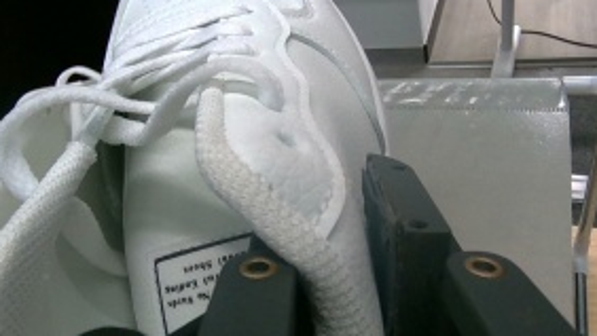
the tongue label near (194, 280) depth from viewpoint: 0.111 m
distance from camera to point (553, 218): 0.226 m
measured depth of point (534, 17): 1.779 m
